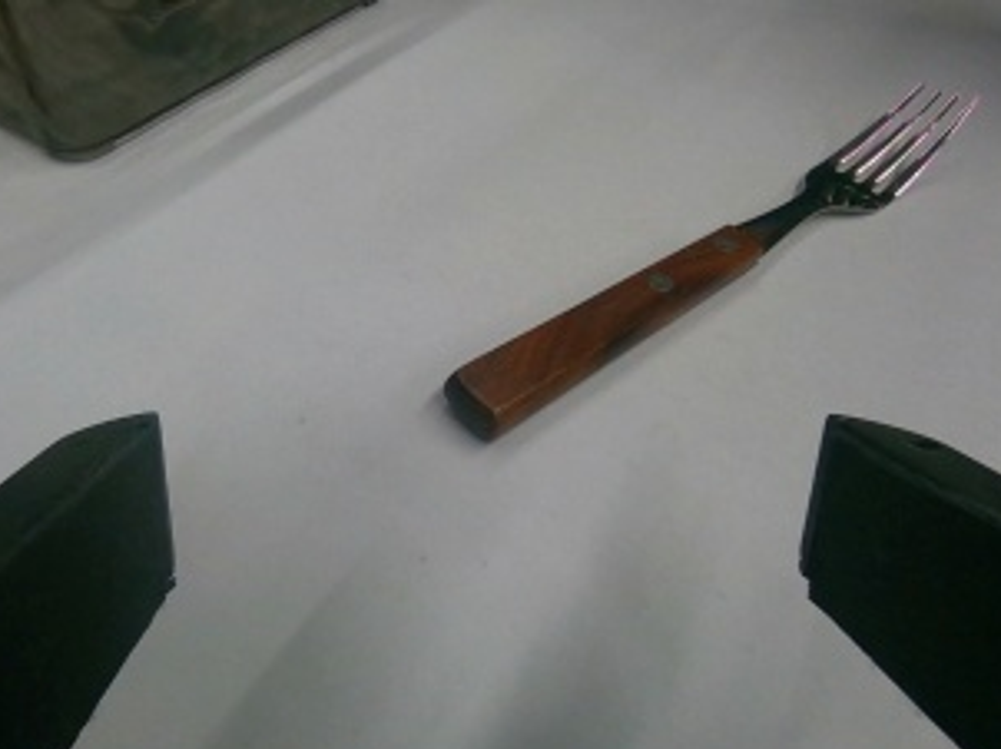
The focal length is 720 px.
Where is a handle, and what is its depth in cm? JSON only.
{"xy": [512, 382], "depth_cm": 15.6}
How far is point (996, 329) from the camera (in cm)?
19.2
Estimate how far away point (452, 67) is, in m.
0.252
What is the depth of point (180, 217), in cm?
19.0
